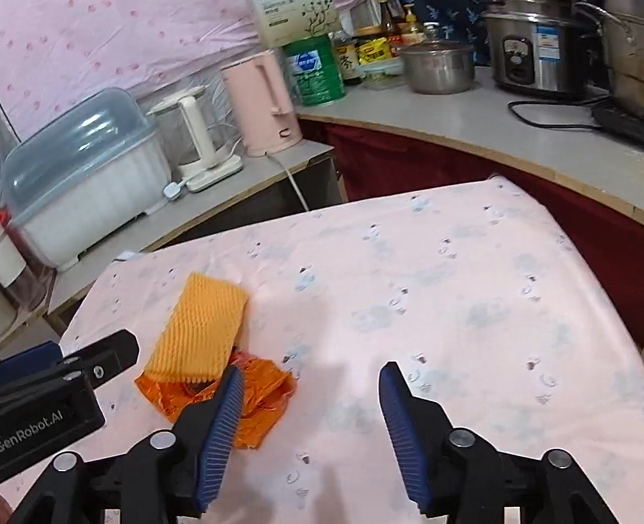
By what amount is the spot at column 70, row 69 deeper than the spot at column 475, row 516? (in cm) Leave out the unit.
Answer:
54.7
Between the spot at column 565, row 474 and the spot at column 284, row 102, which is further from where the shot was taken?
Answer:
spot at column 284, row 102
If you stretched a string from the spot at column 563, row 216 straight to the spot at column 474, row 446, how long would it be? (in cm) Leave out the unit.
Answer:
45.4
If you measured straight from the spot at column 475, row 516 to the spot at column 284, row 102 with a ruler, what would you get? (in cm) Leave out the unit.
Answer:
77.9
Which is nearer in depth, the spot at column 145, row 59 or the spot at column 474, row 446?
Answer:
spot at column 474, row 446
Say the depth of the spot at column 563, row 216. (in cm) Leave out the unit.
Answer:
39.2
